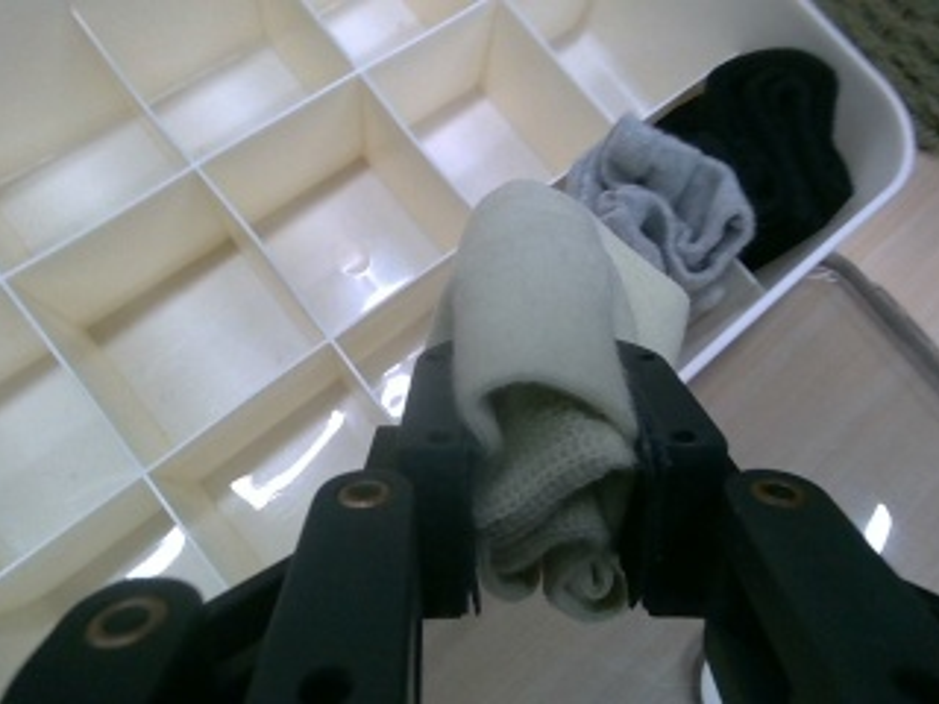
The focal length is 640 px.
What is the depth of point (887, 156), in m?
0.189
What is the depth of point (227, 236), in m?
0.218
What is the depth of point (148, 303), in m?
0.212
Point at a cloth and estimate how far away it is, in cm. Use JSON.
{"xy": [658, 192], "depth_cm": 18.0}
